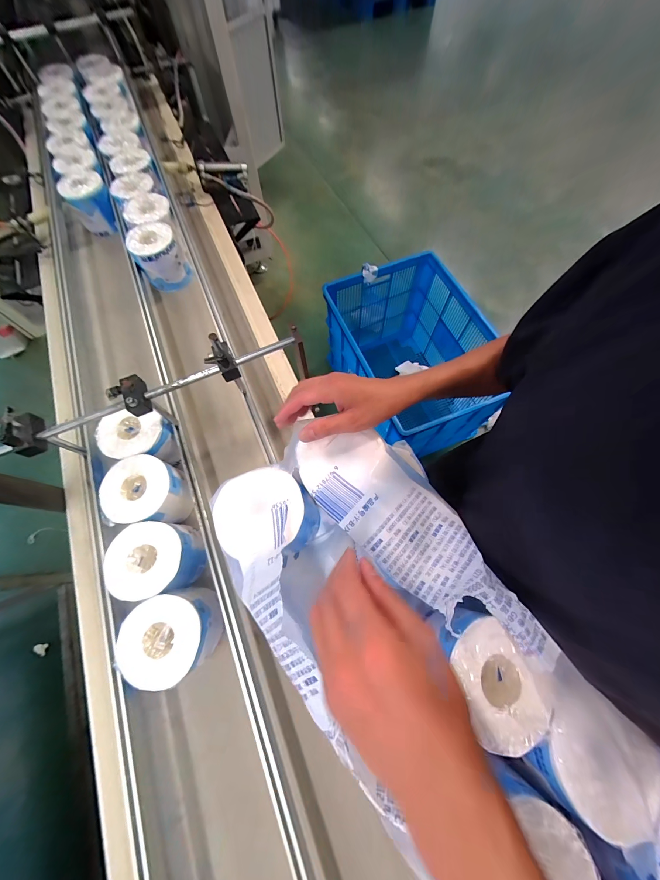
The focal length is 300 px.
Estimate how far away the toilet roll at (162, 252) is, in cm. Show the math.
Endpoints: (142, 224), (175, 291)
Real span ~ 19.0 cm
Span in the image = sqrt((175 - 142)**2 + (291 - 224)**2) = 75 px
Distance = focal length * real span / span in the image = 300 * 19.0 / 75 = 76.0 cm
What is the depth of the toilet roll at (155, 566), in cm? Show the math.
Endpoints: (103, 561), (207, 561)
Real span ~ 17.0 cm
Span in the image = 207 - 103 = 104 px
Distance = focal length * real span / span in the image = 300 * 17.0 / 104 = 49.0 cm
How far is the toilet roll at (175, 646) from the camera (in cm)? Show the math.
Endpoints: (116, 639), (221, 638)
Real span ~ 15.9 cm
Span in the image = sqrt((221 - 116)**2 + (639 - 638)**2) = 105 px
Distance = focal length * real span / span in the image = 300 * 15.9 / 105 = 45.4 cm
